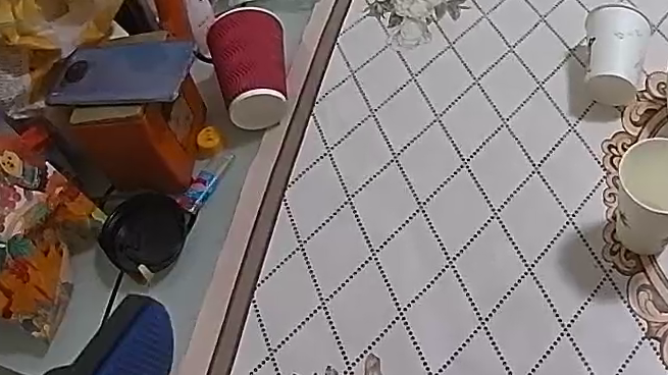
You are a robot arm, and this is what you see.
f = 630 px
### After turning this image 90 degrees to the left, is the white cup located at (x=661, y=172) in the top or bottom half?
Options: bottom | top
top

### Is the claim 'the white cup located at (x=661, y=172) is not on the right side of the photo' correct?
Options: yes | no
no

